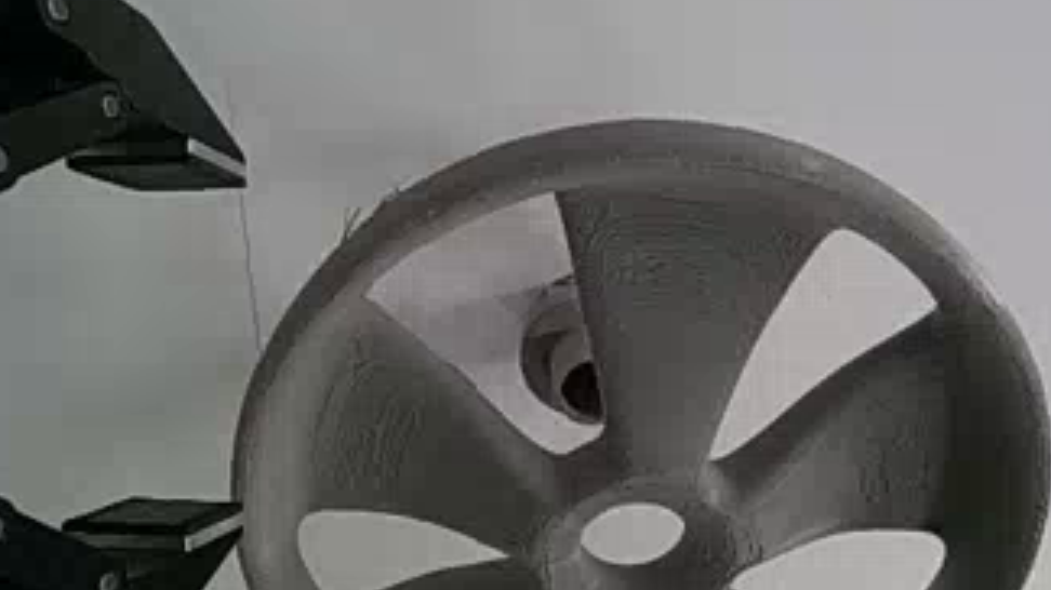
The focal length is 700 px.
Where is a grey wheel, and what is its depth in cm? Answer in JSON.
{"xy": [702, 205], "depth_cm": 20.9}
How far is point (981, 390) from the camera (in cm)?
23.9
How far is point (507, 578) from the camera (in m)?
0.28
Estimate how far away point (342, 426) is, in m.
0.25
